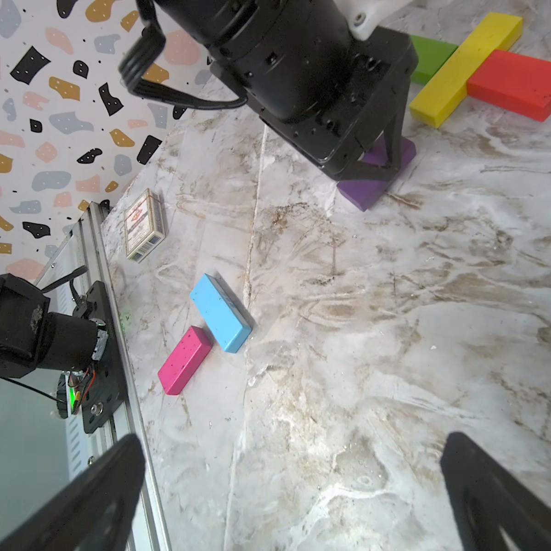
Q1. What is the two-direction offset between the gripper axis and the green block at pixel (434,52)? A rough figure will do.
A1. Right: 12 cm / up: 13 cm.

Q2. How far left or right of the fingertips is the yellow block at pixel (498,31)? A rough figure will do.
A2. Right: 15 cm.

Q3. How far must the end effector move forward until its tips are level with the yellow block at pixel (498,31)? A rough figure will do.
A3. 23 cm.

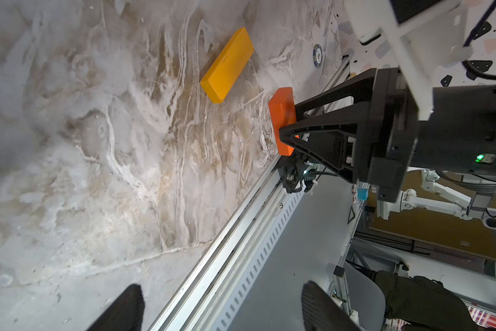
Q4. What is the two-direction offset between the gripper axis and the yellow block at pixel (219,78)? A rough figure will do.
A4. Left: 0 cm / up: 6 cm.

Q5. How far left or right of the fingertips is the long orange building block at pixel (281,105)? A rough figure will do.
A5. Right: 6 cm.

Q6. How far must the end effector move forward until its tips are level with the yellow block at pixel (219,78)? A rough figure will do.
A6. 20 cm.

